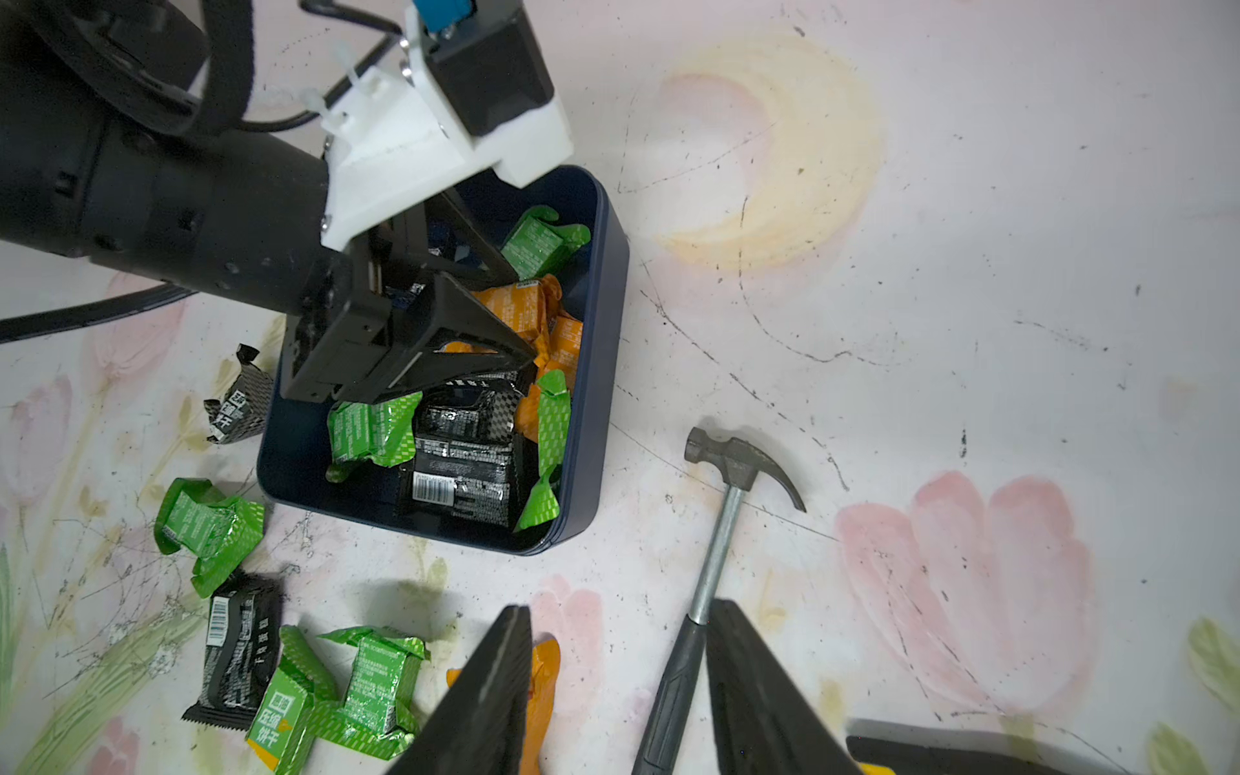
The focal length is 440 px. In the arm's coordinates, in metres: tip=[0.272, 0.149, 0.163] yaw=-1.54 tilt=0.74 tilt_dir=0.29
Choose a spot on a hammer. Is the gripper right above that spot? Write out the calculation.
Hammer: pixel (721, 530)
Where the gripper would land: (680, 551)
Gap right in the image ≈ 0.021 m
Gap up in the image ≈ 0.011 m
Image right, in the arm's axes = (cos(yaw), sin(yaw)) = (cos(-1.54), sin(-1.54)) = (0.031, -1.000)
Image up, in the arm's axes = (-sin(yaw), cos(yaw)) = (1.000, 0.031)
Move = gap right · image right + gap up · image up = 0.021 · (0.031, -1.000) + 0.011 · (1.000, 0.031) = (0.012, -0.021) m
Goal = tip + move = (0.272, 0.149) + (0.012, -0.021) = (0.284, 0.128) m
Distance to move = √(0.012² + (-0.021)²) = 0.024 m
Lined up (within 0.02 m)? 0.024 ≥ 0.02, so no
